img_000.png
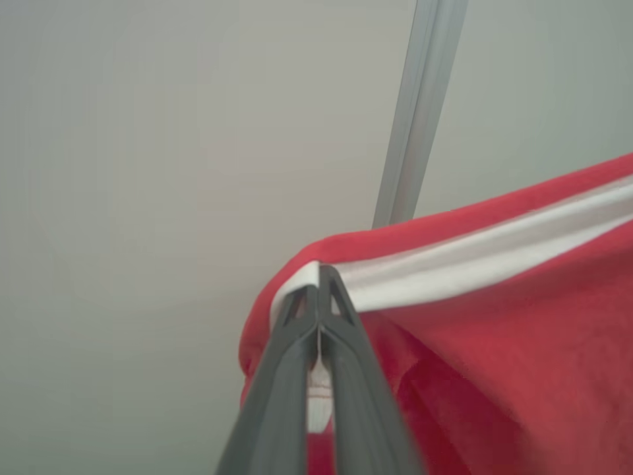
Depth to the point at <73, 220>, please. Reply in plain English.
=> Somewhere near 9.7 inches.
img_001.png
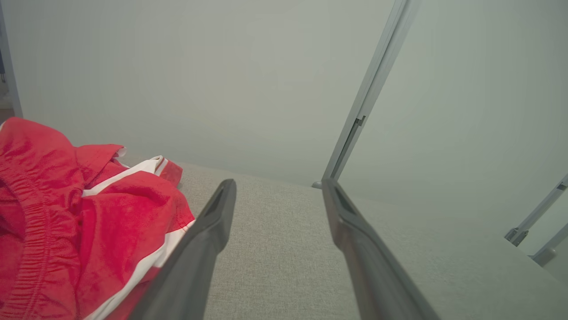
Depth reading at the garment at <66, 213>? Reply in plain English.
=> Close to 6.6 inches.
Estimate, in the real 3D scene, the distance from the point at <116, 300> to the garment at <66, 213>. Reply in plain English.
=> I'd say 3.2 inches.
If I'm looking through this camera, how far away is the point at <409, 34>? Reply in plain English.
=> About 23.2 inches from the camera.
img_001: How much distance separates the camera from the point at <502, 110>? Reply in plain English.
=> 27.7 inches or so.
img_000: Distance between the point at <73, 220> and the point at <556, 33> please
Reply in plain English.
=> They're about 20.9 inches apart.
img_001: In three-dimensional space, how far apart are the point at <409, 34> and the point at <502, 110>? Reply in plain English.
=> I'd say 17.6 inches.
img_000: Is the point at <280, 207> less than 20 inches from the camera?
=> Yes
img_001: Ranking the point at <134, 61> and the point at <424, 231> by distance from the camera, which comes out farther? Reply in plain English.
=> The point at <134, 61> sits farther back.
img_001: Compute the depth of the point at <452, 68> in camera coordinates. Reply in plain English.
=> Its depth is about 25.0 inches.
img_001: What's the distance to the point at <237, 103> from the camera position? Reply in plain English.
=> 24.6 inches, roughly.
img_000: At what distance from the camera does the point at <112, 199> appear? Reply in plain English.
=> Somewhere near 10.0 inches.
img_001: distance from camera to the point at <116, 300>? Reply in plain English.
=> Estimated at 6.2 inches.
